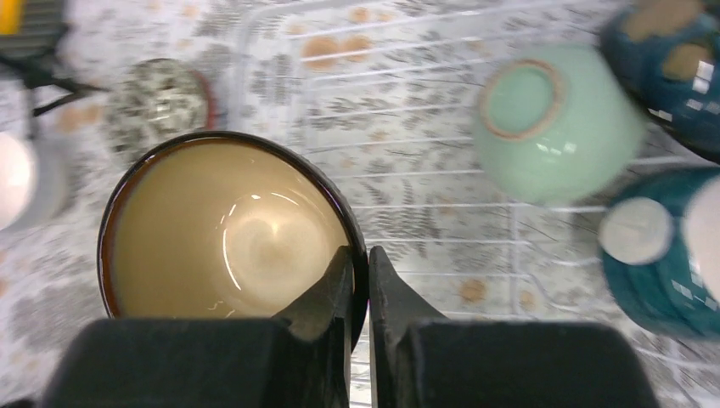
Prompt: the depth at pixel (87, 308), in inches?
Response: 17.3

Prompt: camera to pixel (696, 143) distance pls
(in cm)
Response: 20.5

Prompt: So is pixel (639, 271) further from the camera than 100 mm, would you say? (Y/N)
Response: Y

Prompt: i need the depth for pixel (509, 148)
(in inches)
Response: 9.5

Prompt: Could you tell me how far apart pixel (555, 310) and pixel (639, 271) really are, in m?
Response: 0.108

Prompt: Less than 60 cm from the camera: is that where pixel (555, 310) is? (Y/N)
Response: Y

